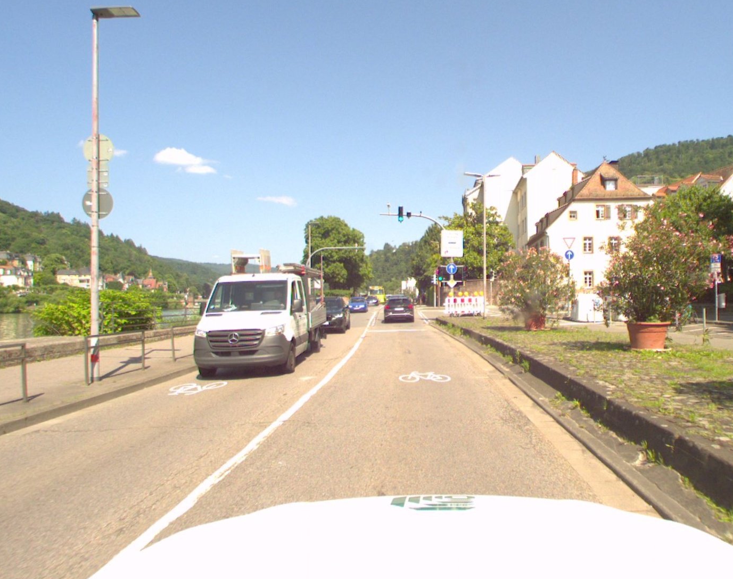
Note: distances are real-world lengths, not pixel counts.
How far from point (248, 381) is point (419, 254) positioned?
6017 cm

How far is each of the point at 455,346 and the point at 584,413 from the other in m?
9.51

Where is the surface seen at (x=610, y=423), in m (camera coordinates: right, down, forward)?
(2.60, 1.40, 5.18)

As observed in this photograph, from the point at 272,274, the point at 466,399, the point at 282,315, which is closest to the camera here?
the point at 466,399

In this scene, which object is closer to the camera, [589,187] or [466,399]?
[466,399]

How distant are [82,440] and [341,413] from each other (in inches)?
119

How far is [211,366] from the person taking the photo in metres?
11.6

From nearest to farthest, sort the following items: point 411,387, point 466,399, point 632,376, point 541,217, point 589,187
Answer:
1. point 632,376
2. point 466,399
3. point 411,387
4. point 589,187
5. point 541,217

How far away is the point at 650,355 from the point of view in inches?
325

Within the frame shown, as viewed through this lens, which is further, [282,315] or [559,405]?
[282,315]

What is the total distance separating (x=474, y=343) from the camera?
15.7 m

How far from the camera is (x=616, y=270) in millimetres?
9175

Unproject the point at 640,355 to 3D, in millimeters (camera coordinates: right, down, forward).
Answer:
(4730, 1122, 8369)

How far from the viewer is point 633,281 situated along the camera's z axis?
9.47 meters

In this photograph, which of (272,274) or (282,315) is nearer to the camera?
(282,315)

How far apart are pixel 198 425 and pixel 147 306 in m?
16.4

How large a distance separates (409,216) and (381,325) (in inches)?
255

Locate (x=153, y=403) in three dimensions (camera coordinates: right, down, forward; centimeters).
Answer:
(-332, 179, 860)

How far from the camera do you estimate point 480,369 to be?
409 inches

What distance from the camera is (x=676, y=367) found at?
22.4ft

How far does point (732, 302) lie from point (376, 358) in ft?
77.9

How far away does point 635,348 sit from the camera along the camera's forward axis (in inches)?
369

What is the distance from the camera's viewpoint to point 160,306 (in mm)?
22571
